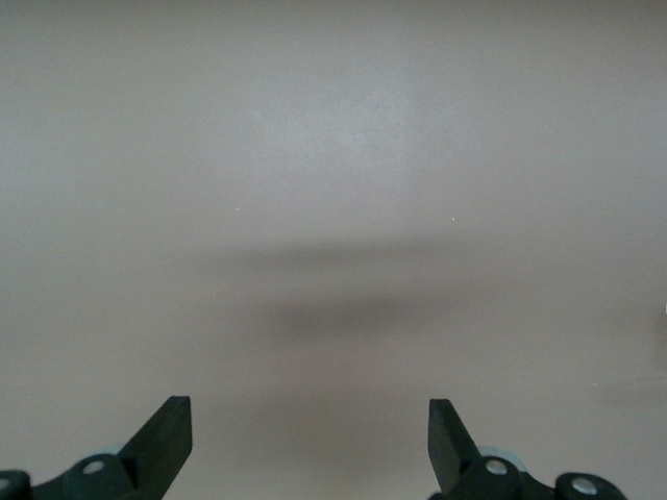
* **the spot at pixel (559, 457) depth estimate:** 575 mm
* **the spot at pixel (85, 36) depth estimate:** 476 mm
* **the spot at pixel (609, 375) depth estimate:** 551 mm
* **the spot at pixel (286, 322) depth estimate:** 542 mm
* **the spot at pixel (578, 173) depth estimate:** 500 mm
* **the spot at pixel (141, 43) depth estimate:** 476 mm
